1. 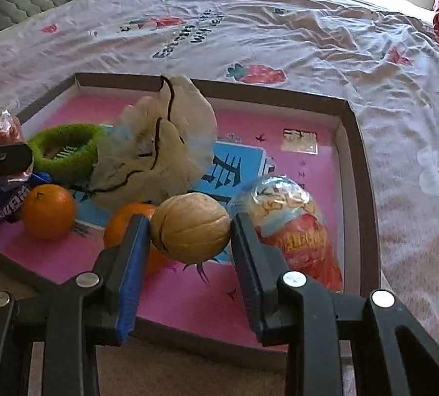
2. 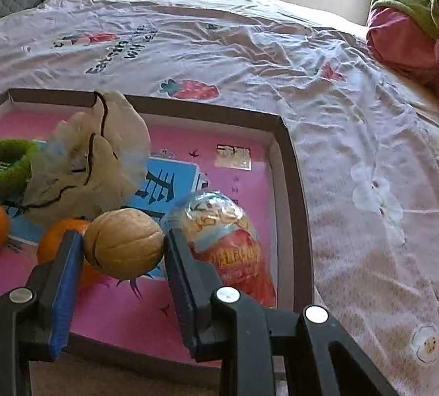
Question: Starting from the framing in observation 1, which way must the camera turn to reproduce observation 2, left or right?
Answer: right

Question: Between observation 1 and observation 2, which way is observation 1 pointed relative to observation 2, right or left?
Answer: left

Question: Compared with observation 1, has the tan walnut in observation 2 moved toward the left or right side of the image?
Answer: left

